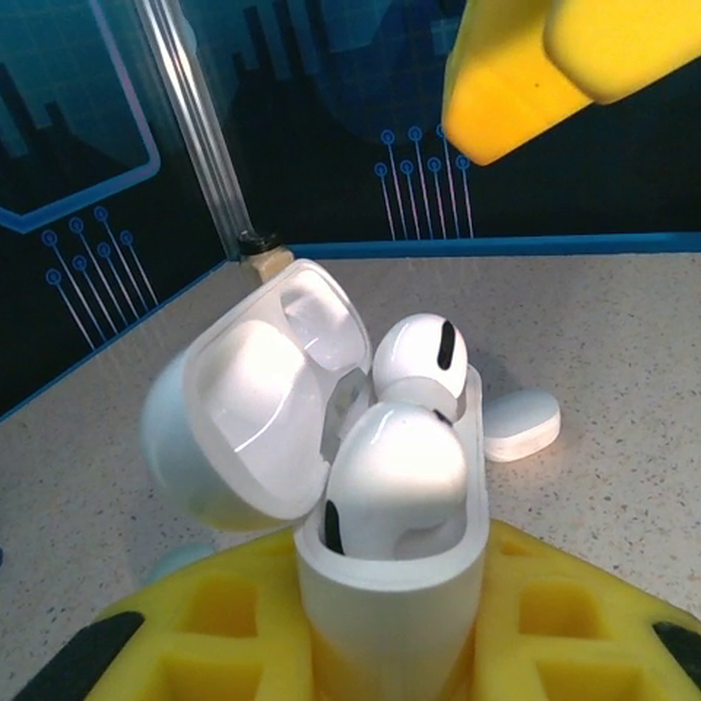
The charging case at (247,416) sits 0.061 meters from the camera.
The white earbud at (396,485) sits 0.056 meters from the camera.
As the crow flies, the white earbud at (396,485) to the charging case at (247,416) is 0.018 meters.
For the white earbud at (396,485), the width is 0.014 meters.
